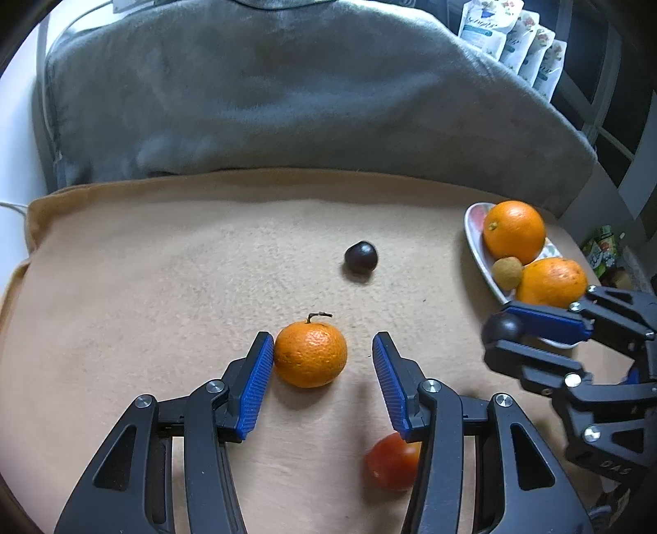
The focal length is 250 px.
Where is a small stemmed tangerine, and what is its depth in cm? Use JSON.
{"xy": [310, 354], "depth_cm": 11.2}
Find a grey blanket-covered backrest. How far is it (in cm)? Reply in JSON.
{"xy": [287, 102], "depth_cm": 16.3}
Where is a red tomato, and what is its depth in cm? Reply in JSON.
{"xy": [391, 461], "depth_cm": 8.5}
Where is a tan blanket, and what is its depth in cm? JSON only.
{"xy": [164, 267], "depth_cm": 15.2}
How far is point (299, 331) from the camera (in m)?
0.118
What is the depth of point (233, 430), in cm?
6.2
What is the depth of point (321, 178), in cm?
22.4
